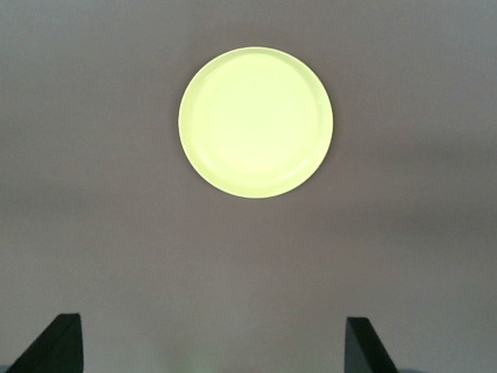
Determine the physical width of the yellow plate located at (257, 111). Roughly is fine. 185 millimeters
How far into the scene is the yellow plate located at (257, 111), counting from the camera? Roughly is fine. 549 millimeters
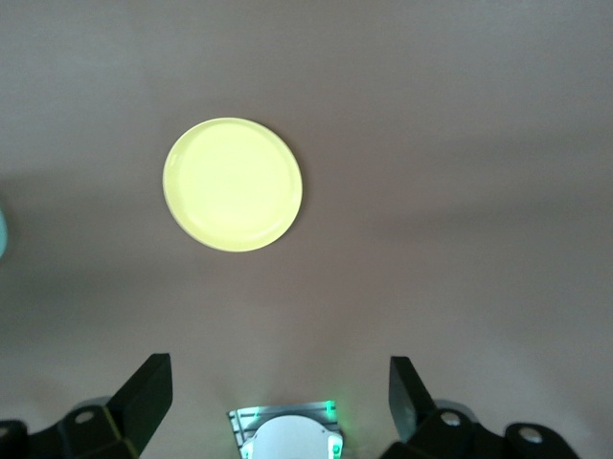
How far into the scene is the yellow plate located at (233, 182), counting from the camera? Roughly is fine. 510 millimeters
